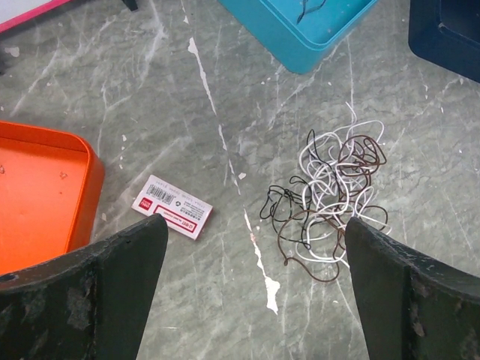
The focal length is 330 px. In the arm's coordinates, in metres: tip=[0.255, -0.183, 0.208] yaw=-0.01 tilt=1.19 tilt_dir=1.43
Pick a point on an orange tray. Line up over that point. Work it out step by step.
Orange tray: pixel (19, 187)
Spot straight below the gripper: (200, 249)
Offset right in the picture ≈ -0.168 m
Offset up in the picture ≈ 0.048 m
Picture right, in the arm's axes = (cos(yaw), sin(yaw)) = (cos(-0.01), sin(-0.01)) = (1.000, -0.010)
Picture up, in the arm's axes = (-sin(yaw), cos(yaw)) = (0.010, 1.000)
Move = offset right · picture right + offset up · picture up = -0.168 · (1.000, -0.010) + 0.048 · (0.010, 1.000) = (-0.168, 0.050) m
New position = tip + move = (0.255, -0.183) + (-0.168, 0.050) = (0.087, -0.133) m
Distance to move = √((-0.168)² + 0.050²) = 0.175 m
Lined up already (within 0.02 m)? 0.175 ≥ 0.02, so no
